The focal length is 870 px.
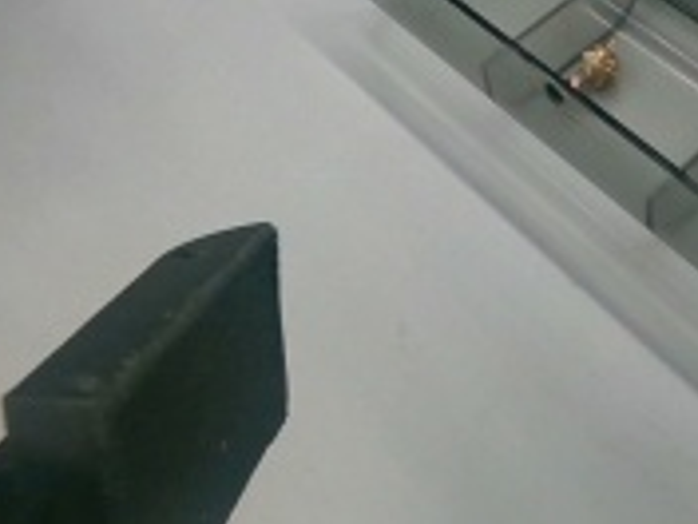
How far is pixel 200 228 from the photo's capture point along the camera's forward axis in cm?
24.8

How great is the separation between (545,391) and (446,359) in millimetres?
25

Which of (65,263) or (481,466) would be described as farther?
(65,263)

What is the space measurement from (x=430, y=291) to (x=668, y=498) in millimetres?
76

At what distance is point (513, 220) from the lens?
8.72 inches

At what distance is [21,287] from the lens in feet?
0.833

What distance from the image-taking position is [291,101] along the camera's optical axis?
26.1 cm

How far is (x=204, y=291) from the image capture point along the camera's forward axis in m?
0.084

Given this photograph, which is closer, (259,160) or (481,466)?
(481,466)

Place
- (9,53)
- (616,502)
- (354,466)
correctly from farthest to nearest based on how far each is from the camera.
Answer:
(9,53)
(354,466)
(616,502)

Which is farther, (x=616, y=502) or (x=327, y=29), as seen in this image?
(x=327, y=29)

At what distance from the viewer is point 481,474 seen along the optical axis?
19.3cm

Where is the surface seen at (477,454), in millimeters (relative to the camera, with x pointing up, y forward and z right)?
(-43, 196, 30)

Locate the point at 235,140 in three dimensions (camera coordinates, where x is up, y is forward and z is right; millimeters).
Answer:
(35, 260, -31)

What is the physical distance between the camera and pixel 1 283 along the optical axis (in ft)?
0.840

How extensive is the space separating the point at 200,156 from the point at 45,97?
0.200 ft

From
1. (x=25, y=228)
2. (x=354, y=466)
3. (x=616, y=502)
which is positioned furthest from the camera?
(x=25, y=228)

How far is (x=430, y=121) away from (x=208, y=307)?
171 mm

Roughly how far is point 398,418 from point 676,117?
0.108 meters

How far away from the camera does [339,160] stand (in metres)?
0.246

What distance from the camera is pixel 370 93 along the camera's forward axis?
0.255 m

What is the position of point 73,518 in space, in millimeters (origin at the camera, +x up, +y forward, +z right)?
(-19, 70, -20)

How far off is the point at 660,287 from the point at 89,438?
0.163 metres
